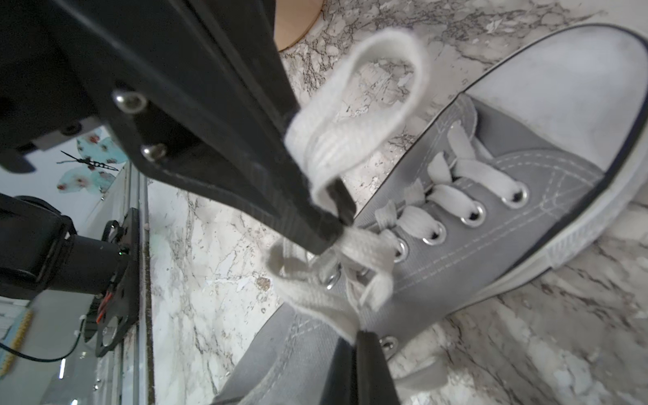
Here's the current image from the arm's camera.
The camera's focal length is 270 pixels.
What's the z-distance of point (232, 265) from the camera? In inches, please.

It's roughly 10.5 in from the lens.

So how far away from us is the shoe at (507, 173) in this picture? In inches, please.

About 3.9 in from the camera.

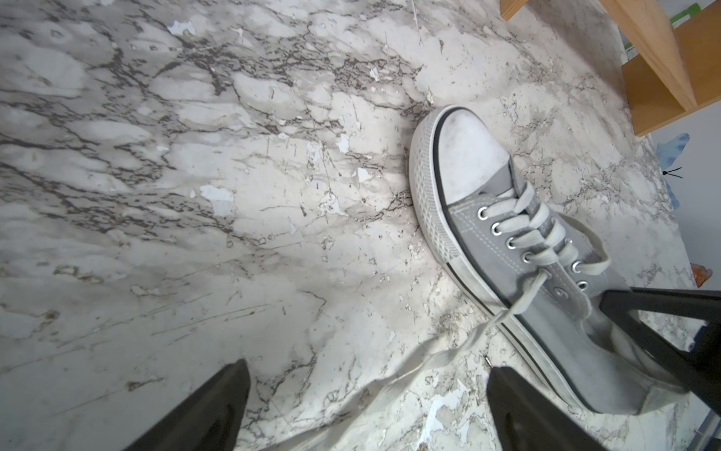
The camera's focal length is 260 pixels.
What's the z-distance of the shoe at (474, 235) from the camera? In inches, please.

It's roughly 6.6 in from the lens.

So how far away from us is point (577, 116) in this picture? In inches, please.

About 13.9 in from the camera.

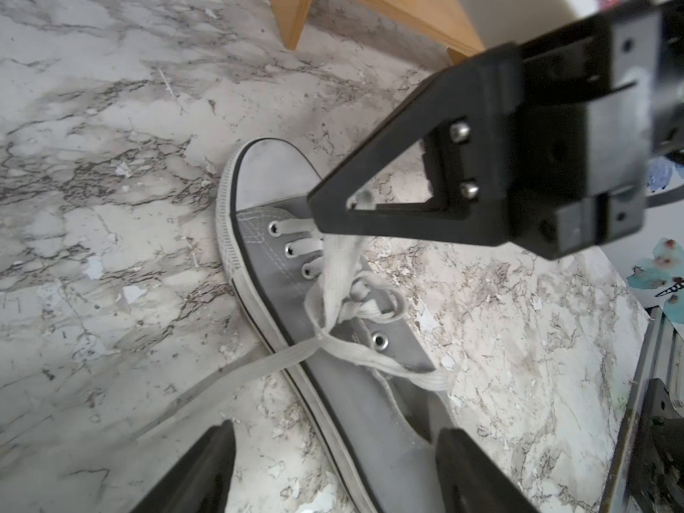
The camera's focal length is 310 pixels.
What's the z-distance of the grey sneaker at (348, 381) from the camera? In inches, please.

It's roughly 7.0 in from the lens.

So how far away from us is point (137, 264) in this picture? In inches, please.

About 7.0 in from the camera.

